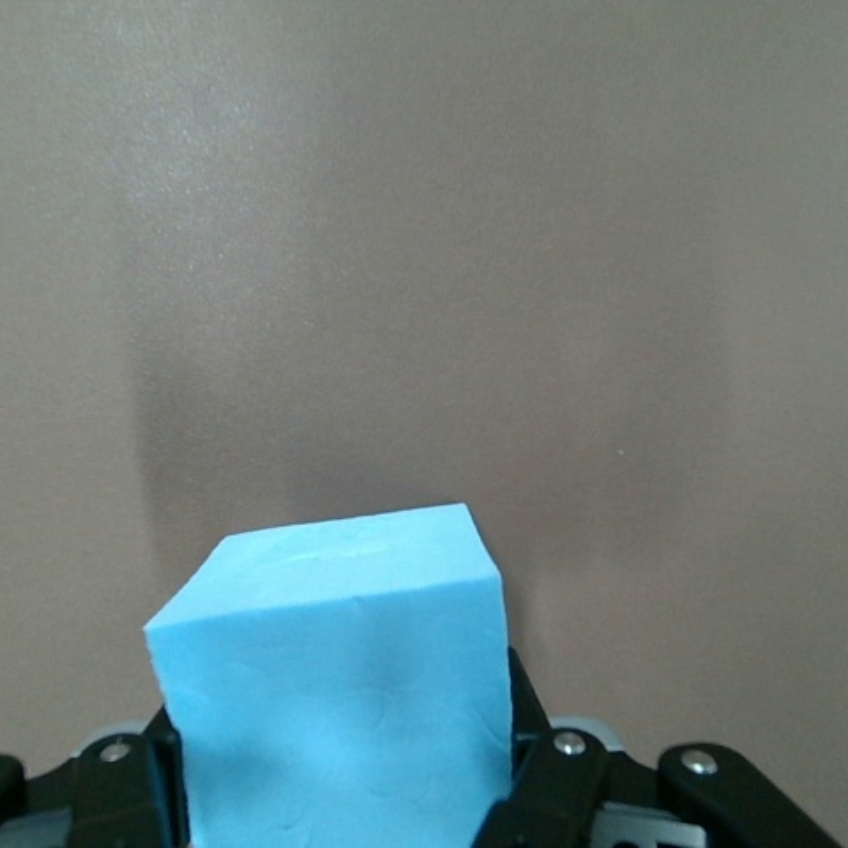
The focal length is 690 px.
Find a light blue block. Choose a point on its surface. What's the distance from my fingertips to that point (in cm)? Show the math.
Where the fingertips would meet: at (359, 675), depth ≈ 16.4 cm
Light blue block: at (327, 654), depth ≈ 11.1 cm
Ahead = object depth - fingertip depth = 11.1 - 16.4 = -5.3 cm
Right of the fingertips ≈ -0.2 cm
Down from the fingertips ≈ -2.3 cm
Distance = sqrt(ahead^2 + right^2 + down^2) = sqrt((-5.3)^2 + (-0.2)^2 + (-2.3)^2) = 5.8 cm
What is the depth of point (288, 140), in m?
0.165
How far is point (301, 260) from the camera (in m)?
0.168
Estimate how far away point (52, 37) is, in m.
0.161
